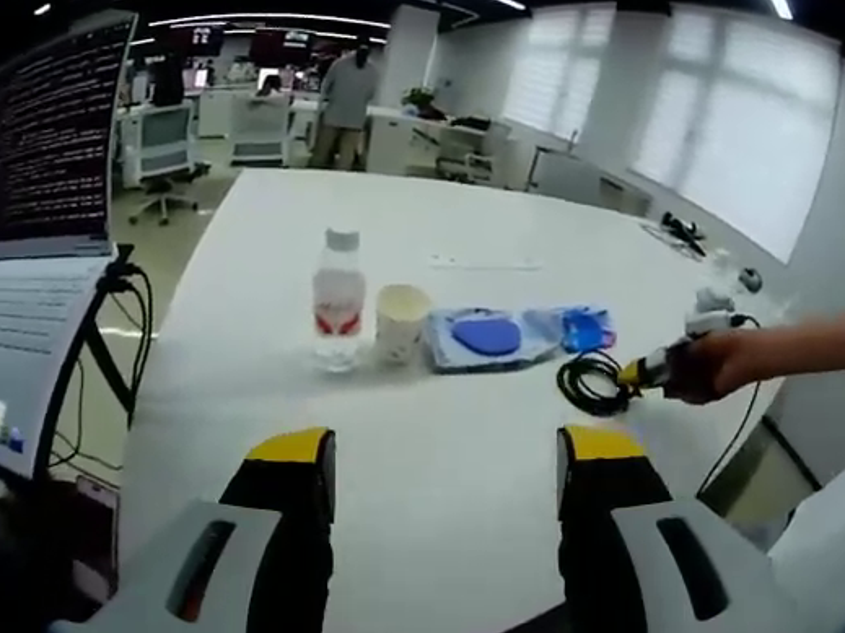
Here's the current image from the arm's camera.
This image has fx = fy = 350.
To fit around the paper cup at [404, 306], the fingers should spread 0.05 meters.
